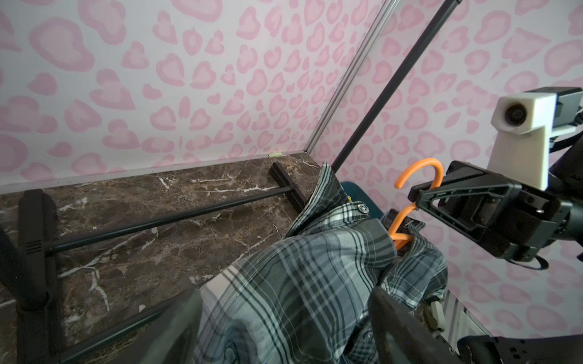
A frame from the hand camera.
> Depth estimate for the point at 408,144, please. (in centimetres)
It's about 73 centimeters away.
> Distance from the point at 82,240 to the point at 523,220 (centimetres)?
Approximately 59 centimeters.
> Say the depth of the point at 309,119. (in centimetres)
I'd estimate 87 centimeters.
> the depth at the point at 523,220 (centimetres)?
19 centimeters or so.
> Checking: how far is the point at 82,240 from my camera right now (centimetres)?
34 centimeters.
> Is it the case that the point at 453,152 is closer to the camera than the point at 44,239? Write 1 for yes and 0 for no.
0
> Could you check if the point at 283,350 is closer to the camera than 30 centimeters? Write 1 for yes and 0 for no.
1
